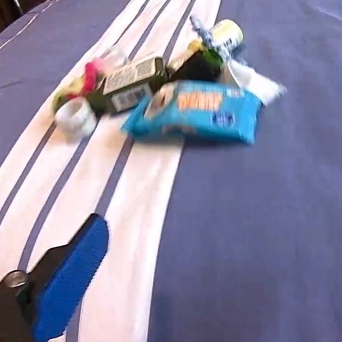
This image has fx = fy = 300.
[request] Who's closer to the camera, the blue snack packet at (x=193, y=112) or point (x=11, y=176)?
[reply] The blue snack packet at (x=193, y=112).
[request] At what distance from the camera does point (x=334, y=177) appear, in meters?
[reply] 0.154 m.
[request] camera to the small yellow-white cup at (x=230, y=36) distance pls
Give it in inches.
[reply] 10.5 in.
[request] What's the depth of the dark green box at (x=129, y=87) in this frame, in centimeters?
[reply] 25.6 cm.
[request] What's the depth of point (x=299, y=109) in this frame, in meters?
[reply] 0.199 m.
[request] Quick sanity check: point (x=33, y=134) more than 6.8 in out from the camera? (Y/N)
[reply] Y.
